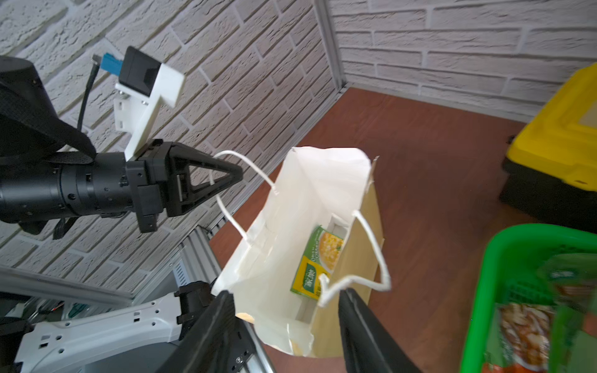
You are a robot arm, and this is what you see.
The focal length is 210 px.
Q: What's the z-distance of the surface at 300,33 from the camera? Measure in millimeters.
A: ~642 millimeters.
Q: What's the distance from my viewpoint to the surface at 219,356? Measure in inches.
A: ~2.5 inches.
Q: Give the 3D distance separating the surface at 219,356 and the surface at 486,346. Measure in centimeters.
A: ~36.2 centimeters.
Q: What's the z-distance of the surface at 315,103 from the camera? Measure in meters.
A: ~0.792 meters.
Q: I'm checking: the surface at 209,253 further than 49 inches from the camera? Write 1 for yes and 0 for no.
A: 0
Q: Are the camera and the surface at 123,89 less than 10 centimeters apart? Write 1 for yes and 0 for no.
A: 0
